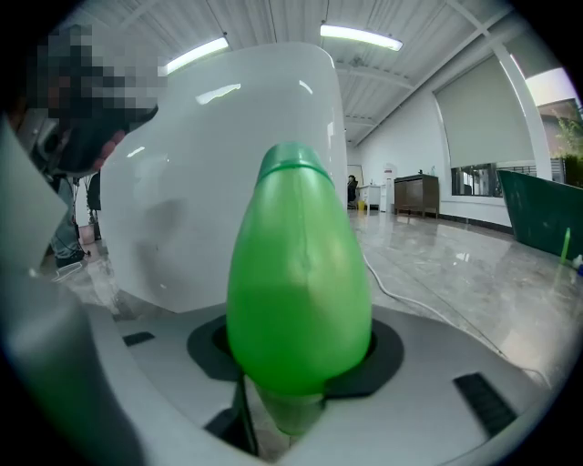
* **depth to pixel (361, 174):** 4.59 m
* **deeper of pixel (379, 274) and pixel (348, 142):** pixel (348, 142)
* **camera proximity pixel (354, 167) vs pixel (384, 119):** pixel (384, 119)
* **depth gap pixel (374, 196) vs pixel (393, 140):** 1.01 m
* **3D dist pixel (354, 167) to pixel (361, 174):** 0.34 m
